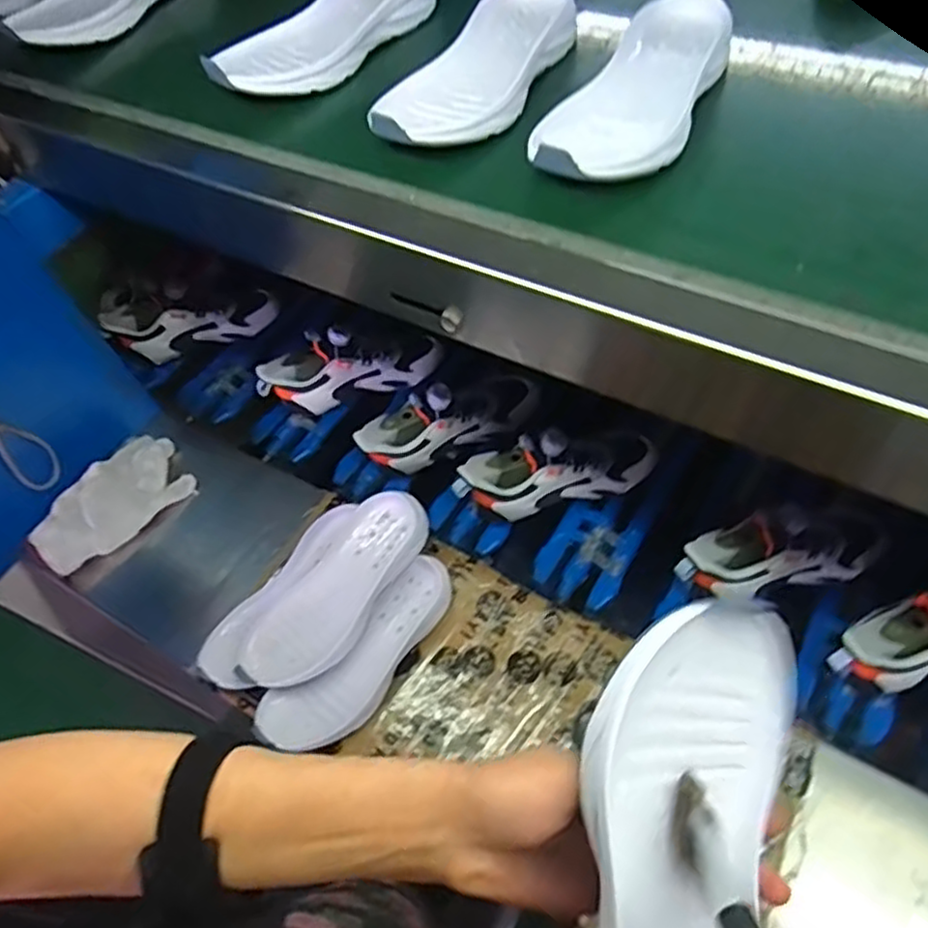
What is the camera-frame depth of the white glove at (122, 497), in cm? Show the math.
Edge pixels: (34, 550), (175, 446)
Real span across the line of sight ~ 20.0 cm
Span in the image = sqrt((175 - 34)**2 + (550 - 446)**2) = 175 px
Focal length ~ 700 px
Distance from the camera = focal length * real span / span in the image = 700 * 20.0 / 175 = 80.0 cm
